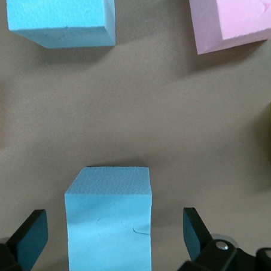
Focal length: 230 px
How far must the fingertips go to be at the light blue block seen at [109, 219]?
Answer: 1.1 centimetres
